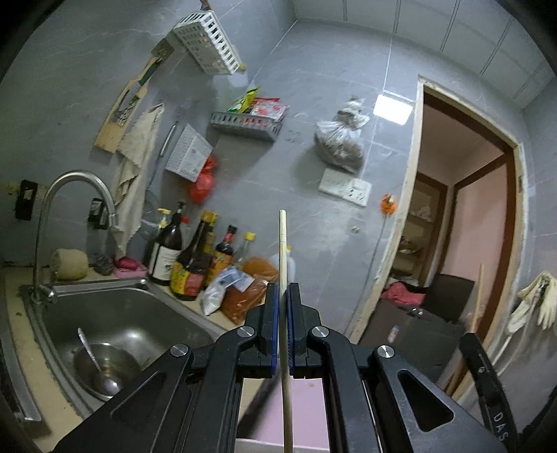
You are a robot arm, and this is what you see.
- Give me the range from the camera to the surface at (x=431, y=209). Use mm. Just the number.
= 1739
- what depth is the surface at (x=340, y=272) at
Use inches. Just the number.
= 26.4
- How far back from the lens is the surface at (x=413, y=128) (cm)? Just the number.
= 65.2
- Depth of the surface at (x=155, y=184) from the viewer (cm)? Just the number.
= 58.4
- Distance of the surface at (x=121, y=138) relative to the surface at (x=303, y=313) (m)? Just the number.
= 0.585
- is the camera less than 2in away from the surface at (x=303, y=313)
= No.
